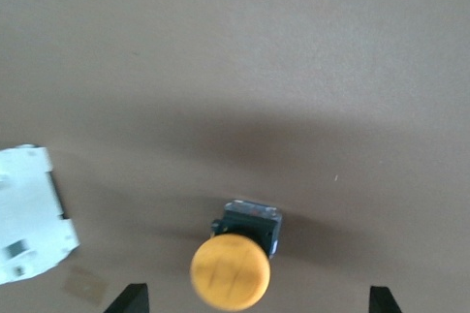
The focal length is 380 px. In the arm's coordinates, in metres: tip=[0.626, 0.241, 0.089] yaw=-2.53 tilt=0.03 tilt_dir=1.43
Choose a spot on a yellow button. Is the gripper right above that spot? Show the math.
Yellow button: pixel (230, 266)
Going straight down, the gripper lands at: (265, 279)
Gap right in the picture ~ -0.017 m
Gap up in the picture ~ 0.007 m
Picture right, in the arm's axes = (cos(yaw), sin(yaw)) = (cos(-2.53), sin(-2.53)) = (-0.819, -0.574)
Picture up, in the arm's axes = (-sin(yaw), cos(yaw)) = (0.574, -0.819)
Move = gap right * picture right + gap up * picture up = -0.017 * (-0.819, -0.574) + 0.007 * (0.574, -0.819) = (0.018, 0.004) m
Goal = tip + move = (0.626, 0.241) + (0.018, 0.004) = (0.644, 0.245) m
Length of the move = sqrt(0.018**2 + 0.004**2) = 0.018 m
Lined up (within 0.02 m)? 0.018 < 0.02, so yes
